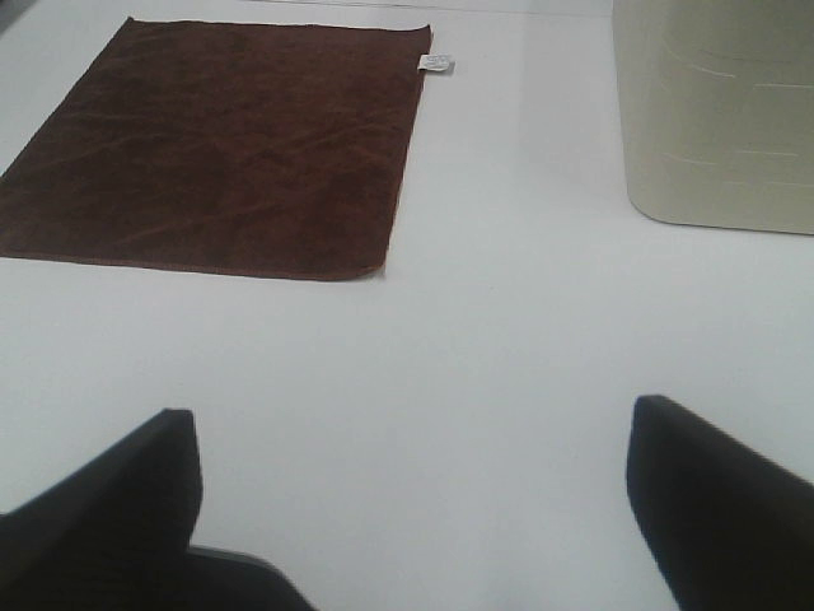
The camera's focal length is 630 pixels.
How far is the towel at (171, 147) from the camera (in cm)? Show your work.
Physical size ≈ 32.8 cm
Endpoints: (26, 144), (407, 154)
Size in pixels = √((407 − 26)² + (154 − 144)²) = 381 px
Depth = focal length × physical size / size in pixels = 630 × 32.8 / 381 = 54.2 cm
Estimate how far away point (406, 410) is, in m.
0.39
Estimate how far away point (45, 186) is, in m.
0.52
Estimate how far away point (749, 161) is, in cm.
42.2
